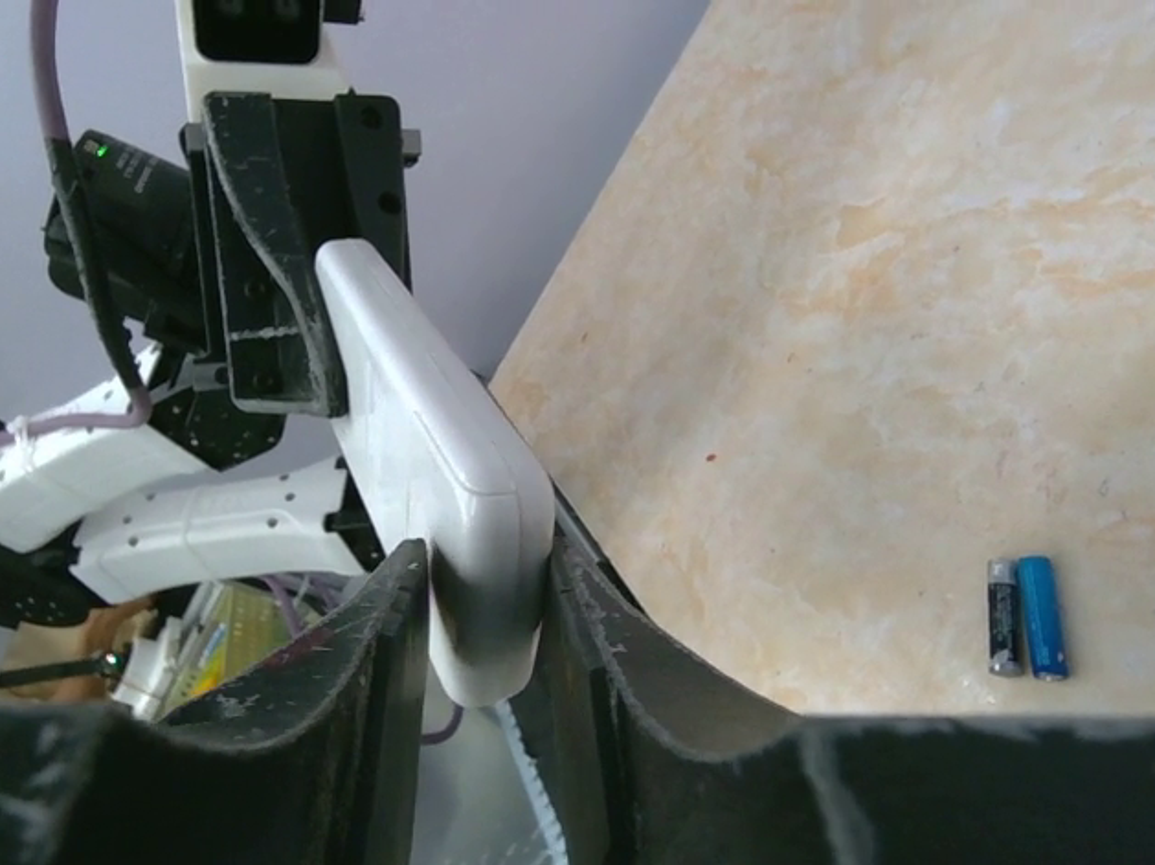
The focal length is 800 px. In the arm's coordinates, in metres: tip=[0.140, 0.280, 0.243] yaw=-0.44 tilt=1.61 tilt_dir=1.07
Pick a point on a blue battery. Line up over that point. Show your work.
Blue battery: pixel (1038, 579)
Going straight down, the gripper lands at: (489, 555)
Gap right in the picture ≈ 0.022 m
Gap up in the picture ≈ 0.071 m, ignoring height (the point only appears below the landing spot because of the viewpoint)
Picture right, in the arm's axes = (cos(yaw), sin(yaw)) = (cos(-0.44), sin(-0.44)) = (0.905, -0.426)
Picture up, in the arm's axes = (-sin(yaw), cos(yaw)) = (0.426, 0.905)
Move = gap right × picture right + gap up × picture up = 0.022 × (0.905, -0.426) + 0.071 × (0.426, 0.905) = (0.050, 0.055) m
Goal = tip + move = (0.140, 0.280) + (0.050, 0.055) = (0.190, 0.335) m
Distance to move = √(0.050² + 0.055²) = 0.074 m
Lined up to begin with (within 0.02 m)? 0.074 ≥ 0.02, so no
